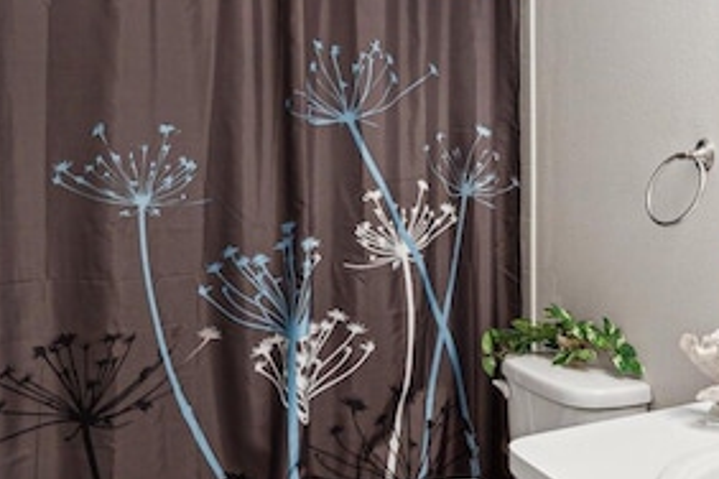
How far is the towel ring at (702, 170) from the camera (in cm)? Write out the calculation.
Endpoints: (705, 138), (659, 227)
True size ~ 21.0 cm
Apparent size = sqrt((705 - 659)**2 + (227 - 138)**2) = 100 px
Focal length ~ 780 px
Depth = focal length * true size / apparent size = 780 * 21.0 / 100 = 163.8 cm
